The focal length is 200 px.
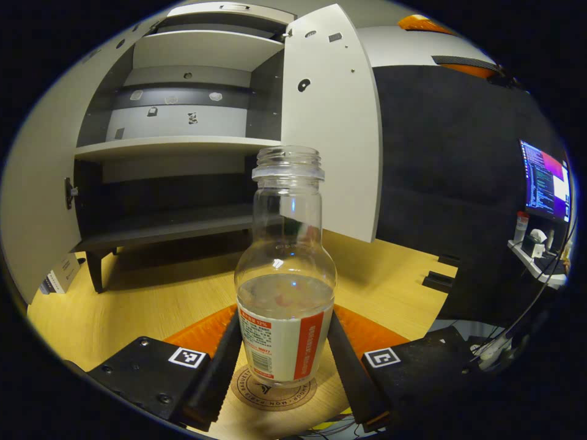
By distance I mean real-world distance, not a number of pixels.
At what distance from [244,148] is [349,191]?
277mm

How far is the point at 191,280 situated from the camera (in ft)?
1.140

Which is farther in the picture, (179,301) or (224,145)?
(224,145)

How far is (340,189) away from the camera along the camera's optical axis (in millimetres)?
312

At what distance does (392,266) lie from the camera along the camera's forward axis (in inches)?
16.57

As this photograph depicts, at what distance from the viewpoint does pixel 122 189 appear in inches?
15.70

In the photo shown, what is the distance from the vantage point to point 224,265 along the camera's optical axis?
42.5cm

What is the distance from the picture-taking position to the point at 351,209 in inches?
11.78

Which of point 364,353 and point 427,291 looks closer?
point 364,353

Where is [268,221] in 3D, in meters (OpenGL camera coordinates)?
(-0.013, -0.001, -0.100)

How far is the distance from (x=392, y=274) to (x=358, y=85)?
430 mm

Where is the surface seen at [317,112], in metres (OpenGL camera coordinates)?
(0.047, 0.233, -0.321)

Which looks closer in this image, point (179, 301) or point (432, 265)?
point (179, 301)

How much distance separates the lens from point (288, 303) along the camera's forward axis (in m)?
0.090

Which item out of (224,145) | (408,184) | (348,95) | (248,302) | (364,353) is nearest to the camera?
(364,353)

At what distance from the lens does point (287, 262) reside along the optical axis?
97 millimetres

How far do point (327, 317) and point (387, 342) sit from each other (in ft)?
0.137

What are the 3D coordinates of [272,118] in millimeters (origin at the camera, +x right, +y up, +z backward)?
(-54, 316, -466)

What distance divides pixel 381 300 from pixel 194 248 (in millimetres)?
497

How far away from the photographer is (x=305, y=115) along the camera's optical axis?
1.139 feet

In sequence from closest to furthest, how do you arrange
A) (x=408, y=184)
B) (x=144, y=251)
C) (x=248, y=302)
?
1. (x=248, y=302)
2. (x=144, y=251)
3. (x=408, y=184)

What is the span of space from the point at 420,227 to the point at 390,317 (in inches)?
40.06

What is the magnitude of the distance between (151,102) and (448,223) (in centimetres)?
167.3
